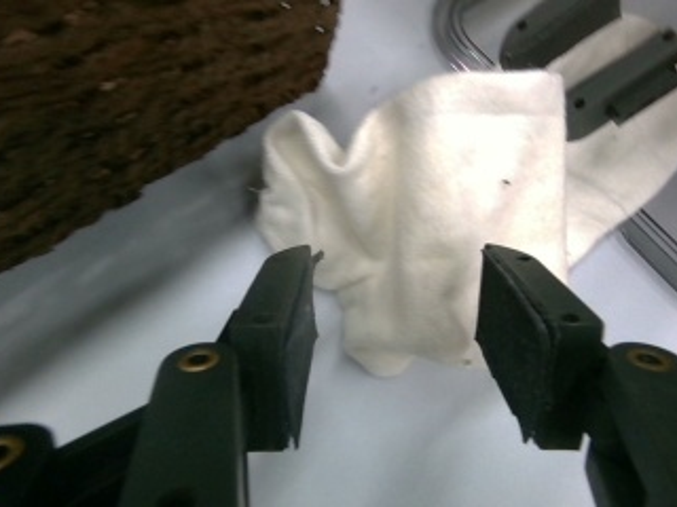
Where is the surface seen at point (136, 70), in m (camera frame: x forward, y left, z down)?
(0.108, 0.047, -0.043)

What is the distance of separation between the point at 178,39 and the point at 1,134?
0.04 meters

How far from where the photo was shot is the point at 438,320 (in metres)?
0.10

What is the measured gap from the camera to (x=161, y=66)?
0.369ft

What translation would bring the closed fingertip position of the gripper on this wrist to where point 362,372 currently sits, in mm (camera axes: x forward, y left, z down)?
(27, 6, 29)

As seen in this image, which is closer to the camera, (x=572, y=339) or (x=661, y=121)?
(x=572, y=339)

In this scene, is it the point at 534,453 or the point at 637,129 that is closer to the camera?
the point at 534,453

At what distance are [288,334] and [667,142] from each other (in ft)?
0.61

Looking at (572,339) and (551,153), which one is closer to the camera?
(572,339)

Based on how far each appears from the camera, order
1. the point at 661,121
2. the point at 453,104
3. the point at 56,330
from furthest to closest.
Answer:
the point at 661,121, the point at 56,330, the point at 453,104

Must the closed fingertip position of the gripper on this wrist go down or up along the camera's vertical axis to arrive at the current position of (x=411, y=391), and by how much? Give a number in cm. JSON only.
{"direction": "down", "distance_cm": 3.5}

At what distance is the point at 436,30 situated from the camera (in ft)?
0.64

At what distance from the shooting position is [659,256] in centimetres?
17.4

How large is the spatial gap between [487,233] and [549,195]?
18 mm

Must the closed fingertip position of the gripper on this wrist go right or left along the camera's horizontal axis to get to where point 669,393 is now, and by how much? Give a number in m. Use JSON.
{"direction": "right", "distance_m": 0.029}

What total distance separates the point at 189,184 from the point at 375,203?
0.246 feet

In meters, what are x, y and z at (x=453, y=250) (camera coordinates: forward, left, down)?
(0.098, -0.025, -0.001)

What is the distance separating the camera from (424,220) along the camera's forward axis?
9.7 centimetres

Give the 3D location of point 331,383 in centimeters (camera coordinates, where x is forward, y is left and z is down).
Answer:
(13.7, 0.2, 3.9)

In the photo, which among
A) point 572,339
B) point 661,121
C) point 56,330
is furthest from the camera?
point 661,121

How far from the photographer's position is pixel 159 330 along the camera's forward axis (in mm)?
133

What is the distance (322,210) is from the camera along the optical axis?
4.33 inches

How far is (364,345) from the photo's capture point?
0.13 m

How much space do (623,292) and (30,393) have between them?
0.637ft

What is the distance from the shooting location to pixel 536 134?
9.8cm

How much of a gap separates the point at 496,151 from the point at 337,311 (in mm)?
71

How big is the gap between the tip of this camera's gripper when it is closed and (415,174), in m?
0.03
